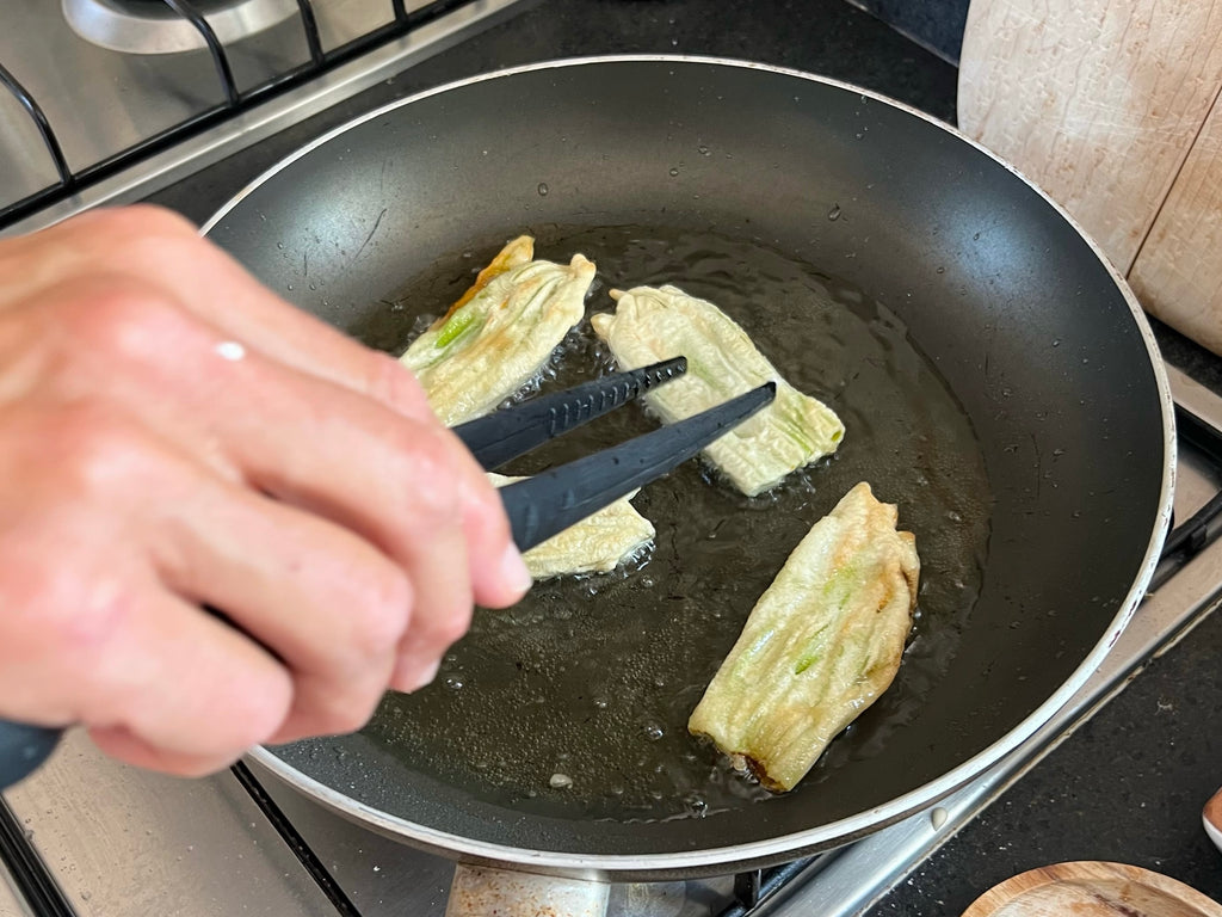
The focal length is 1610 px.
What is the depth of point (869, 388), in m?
0.51
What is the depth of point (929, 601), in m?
0.47
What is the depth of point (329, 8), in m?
0.64
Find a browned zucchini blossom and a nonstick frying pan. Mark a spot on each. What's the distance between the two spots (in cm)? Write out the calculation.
Browned zucchini blossom: pixel (815, 645), depth ≈ 45.6 cm
Nonstick frying pan: pixel (858, 328), depth ≈ 53.1 cm
Gap across the image ≈ 9.8 cm
Depth gap = 53.1 − 45.6 = 7.5 cm
Distance = √(gap across the image² + depth gap²) = √(9.8² + 7.5²) = 12.3 cm
